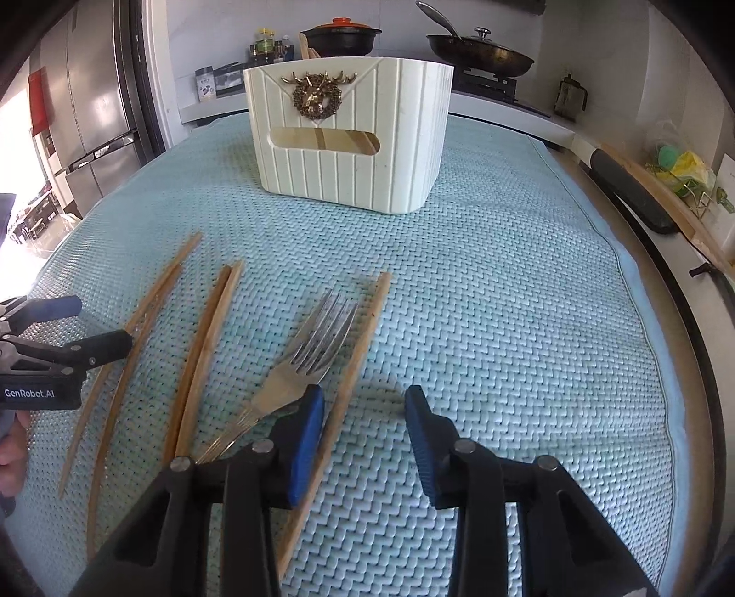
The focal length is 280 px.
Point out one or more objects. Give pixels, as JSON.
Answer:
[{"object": "red-lidded pot", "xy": [342, 34]}, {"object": "frying pan", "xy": [480, 53]}]

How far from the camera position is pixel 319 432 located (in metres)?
0.099

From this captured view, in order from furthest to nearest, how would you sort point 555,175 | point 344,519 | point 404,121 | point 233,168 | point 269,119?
point 555,175 → point 233,168 → point 269,119 → point 404,121 → point 344,519

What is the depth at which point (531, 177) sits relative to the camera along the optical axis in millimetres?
294

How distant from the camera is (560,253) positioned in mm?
194

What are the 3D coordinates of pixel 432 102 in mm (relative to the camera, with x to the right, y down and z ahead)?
(46, -142, 142)

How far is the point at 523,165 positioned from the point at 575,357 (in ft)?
1.060

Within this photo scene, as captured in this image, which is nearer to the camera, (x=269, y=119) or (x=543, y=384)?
(x=543, y=384)

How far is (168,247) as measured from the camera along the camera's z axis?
0.641 feet

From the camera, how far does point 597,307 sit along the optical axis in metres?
0.161

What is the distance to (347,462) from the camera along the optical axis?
0.352ft

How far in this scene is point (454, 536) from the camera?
86 millimetres

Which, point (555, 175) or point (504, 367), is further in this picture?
point (555, 175)

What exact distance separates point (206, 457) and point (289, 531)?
0.050 m

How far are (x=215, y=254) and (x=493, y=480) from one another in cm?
21.1

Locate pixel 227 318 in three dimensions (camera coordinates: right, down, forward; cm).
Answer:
(-7.8, 0.0, 15.0)

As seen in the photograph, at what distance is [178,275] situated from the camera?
6.83 inches

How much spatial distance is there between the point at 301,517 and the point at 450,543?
62mm
